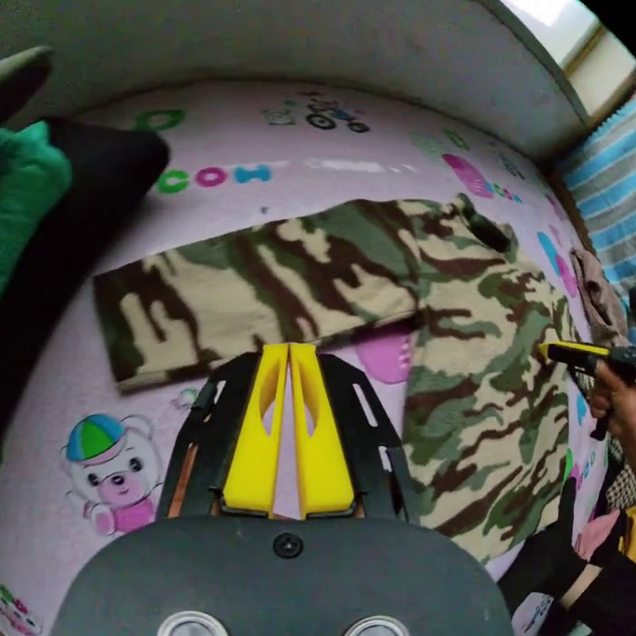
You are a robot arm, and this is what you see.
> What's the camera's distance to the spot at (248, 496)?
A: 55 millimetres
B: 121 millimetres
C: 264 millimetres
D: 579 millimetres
A
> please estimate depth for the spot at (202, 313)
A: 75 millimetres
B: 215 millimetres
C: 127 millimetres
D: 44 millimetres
B
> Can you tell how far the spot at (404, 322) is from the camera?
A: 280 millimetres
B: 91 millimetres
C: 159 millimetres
A
